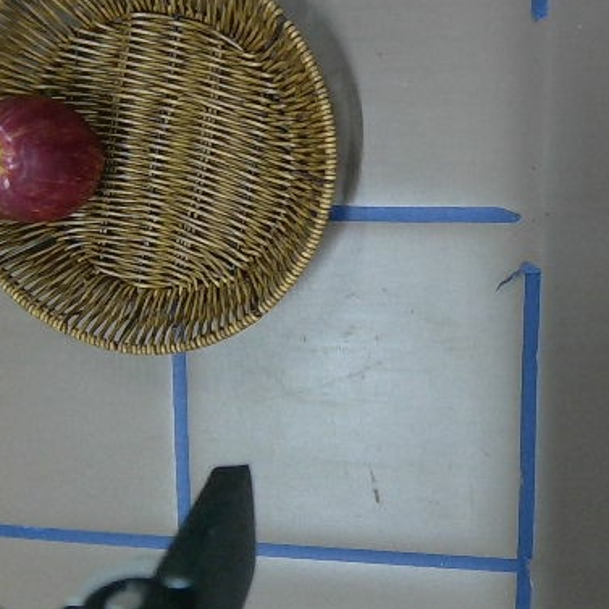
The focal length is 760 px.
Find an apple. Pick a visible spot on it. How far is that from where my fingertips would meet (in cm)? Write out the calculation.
Where the fingertips would meet: pixel (468, 424), depth ≈ 15.9 cm
Apple: pixel (21, 160), depth ≈ 42.5 cm
Forward = object depth − fingertip depth = 42.5 − 15.9 = 26.6 cm
Right of the fingertips ≈ -23.3 cm
Down from the fingertips ≈ -8.4 cm
Distance = √(forward² + right² + down²) = √(26.6² + (-23.3)² + (-8.4)²) = 36.3 cm
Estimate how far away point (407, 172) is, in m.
0.481
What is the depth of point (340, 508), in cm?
51.9
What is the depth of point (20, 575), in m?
0.556
